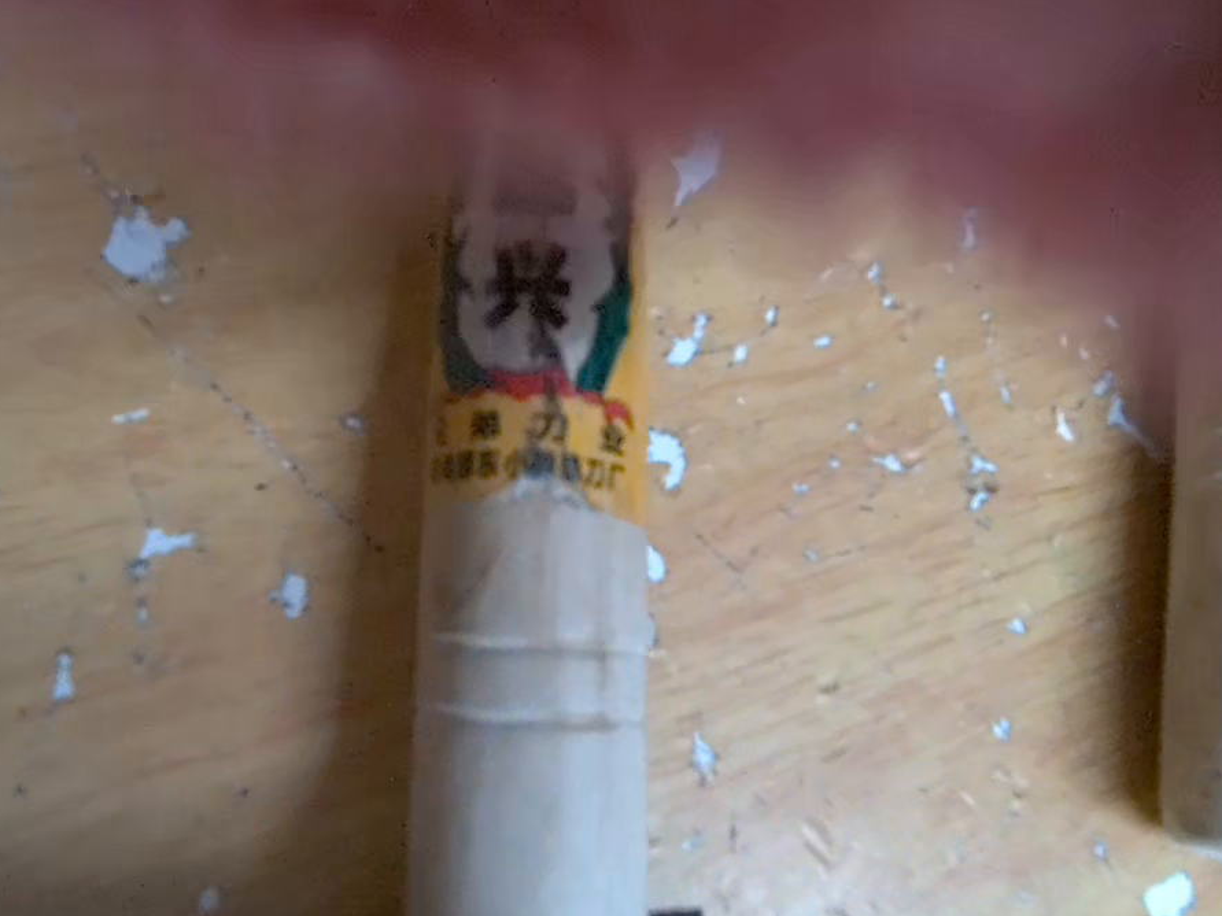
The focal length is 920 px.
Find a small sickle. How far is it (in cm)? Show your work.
Location: (524, 756)
Endpoints: (415, 722), (643, 719)
Size in the image = √((643 − 415)² + (722 − 719)²) = 228 px
Physical size ≈ 2.2 cm
Distance = focal length × physical size ÷ size in the image = 920 × 2.2 ÷ 228 = 8.9 cm
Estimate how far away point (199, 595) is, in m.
0.100
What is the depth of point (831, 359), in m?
0.125
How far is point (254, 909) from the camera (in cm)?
9.7
